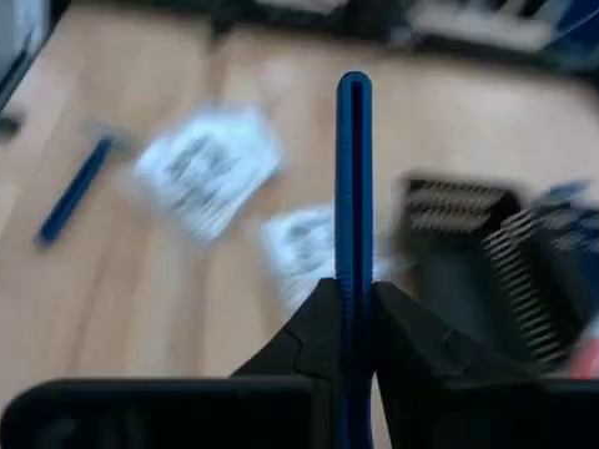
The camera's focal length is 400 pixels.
How wide do my fingers need to spread to hold the white packet seen at (209, 161)? A rough figure will do. 75 mm
